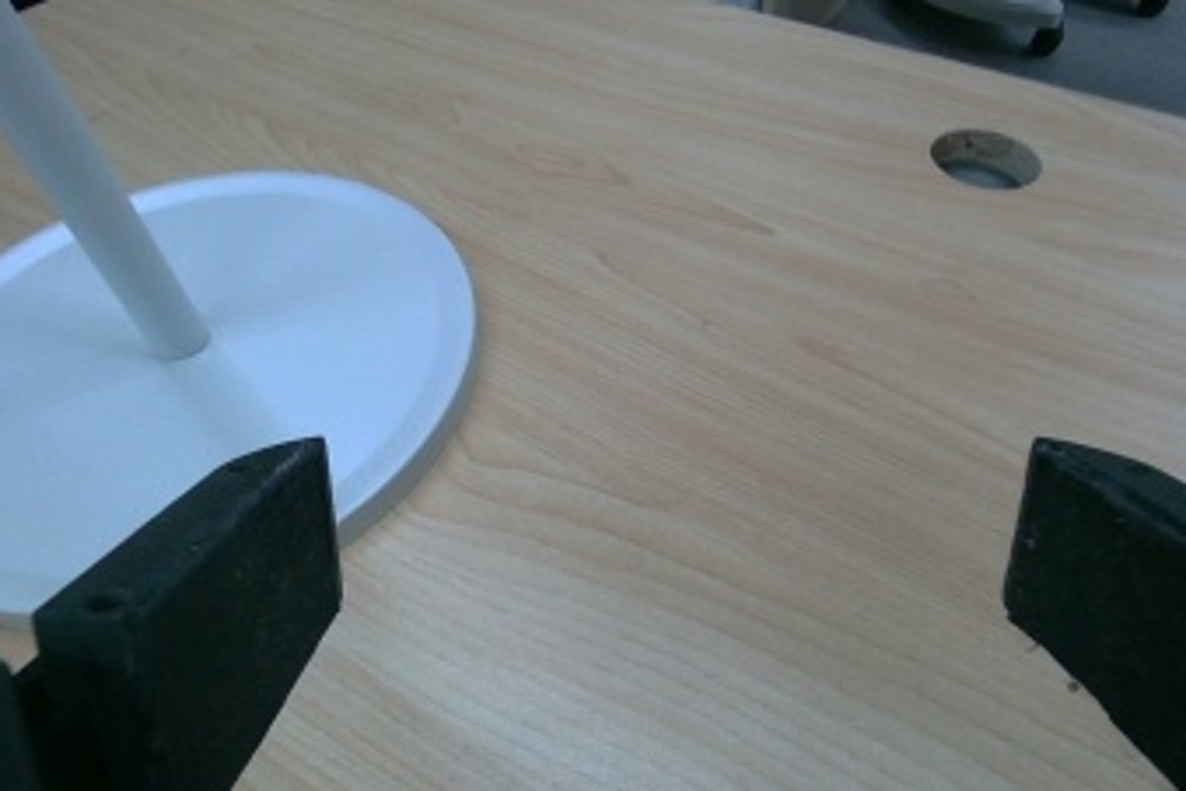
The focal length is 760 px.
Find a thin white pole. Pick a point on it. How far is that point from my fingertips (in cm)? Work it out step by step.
Where the fingertips would meet: at (667, 463), depth ≈ 11.2 cm
Thin white pole: at (61, 173), depth ≈ 20.9 cm
Ahead = object depth - fingertip depth = 20.9 - 11.2 = 9.7 cm
Right of the fingertips ≈ -16.0 cm
Down from the fingertips ≈ -7.5 cm
Straight-line distance = √(ahead² + right² + down²) = √(9.7² + (-16.0)² + (-7.5)²) = 20.2 cm
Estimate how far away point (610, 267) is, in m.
0.310
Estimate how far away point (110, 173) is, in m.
0.220
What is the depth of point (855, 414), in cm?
26.1
